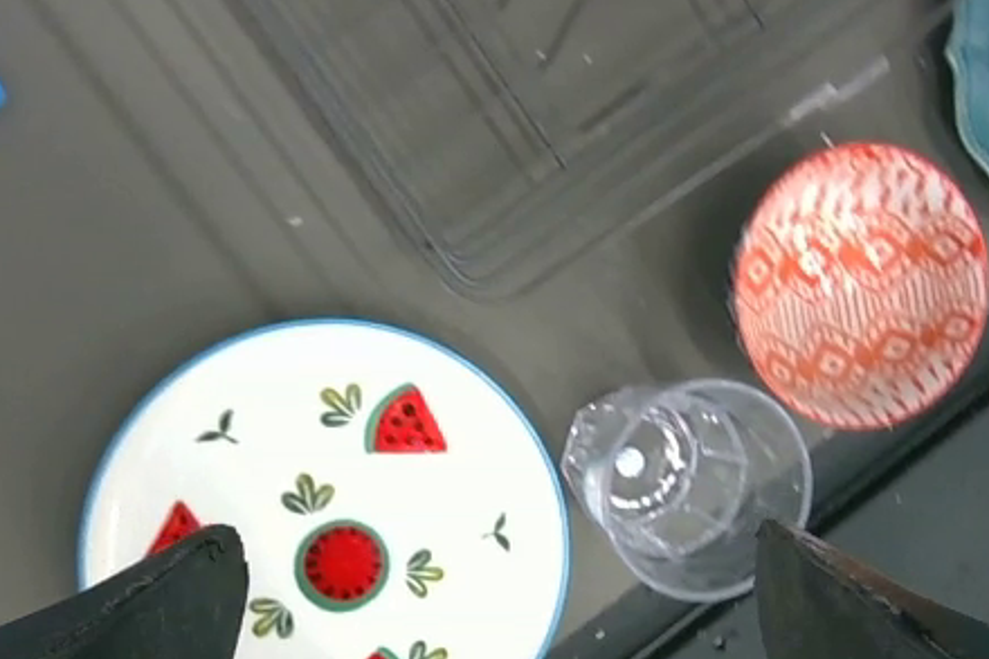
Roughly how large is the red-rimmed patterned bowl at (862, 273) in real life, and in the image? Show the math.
Physical size: about 11.8 cm
Edges: (862, 145), (862, 428)
Size in pixels = 428 - 145 = 283 px
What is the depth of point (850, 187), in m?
0.385
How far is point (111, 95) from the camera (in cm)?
35.5
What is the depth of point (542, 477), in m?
0.392
